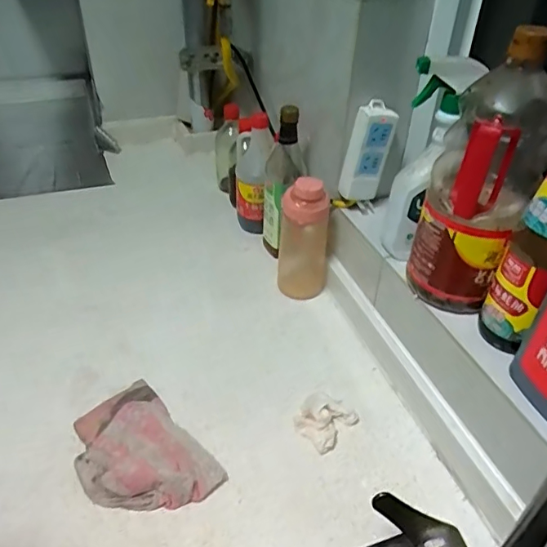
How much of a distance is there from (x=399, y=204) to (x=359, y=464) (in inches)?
12.42

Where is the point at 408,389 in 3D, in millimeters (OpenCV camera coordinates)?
(196, 169, 715)

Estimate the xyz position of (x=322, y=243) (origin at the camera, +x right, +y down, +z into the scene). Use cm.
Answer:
(7.8, -4.7, 78.1)

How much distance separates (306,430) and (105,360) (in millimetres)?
282

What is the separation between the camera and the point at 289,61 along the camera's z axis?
3.347ft

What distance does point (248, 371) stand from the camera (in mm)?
673

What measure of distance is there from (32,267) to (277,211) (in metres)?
0.486

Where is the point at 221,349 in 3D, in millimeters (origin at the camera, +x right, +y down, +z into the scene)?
(-74, 107, 700)

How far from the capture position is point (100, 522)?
0.498 meters

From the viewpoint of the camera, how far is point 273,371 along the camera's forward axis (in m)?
0.673

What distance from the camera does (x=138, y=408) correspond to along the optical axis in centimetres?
58.8

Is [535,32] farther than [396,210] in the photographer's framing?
No

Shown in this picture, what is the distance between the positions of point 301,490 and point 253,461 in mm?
63

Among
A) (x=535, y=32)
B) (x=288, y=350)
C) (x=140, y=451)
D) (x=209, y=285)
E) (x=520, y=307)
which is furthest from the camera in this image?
(x=209, y=285)

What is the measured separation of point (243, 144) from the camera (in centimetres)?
93.1

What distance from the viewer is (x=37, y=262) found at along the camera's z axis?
3.102 feet

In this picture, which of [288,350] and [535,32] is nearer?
[535,32]

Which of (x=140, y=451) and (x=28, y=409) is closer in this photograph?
(x=140, y=451)

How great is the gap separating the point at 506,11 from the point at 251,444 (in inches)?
25.43

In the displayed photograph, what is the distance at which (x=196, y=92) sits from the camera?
133.9 cm

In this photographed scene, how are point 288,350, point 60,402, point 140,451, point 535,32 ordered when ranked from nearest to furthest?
point 535,32 < point 140,451 < point 60,402 < point 288,350

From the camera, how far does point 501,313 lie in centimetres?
50.9

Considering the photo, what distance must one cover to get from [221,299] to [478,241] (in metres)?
0.416
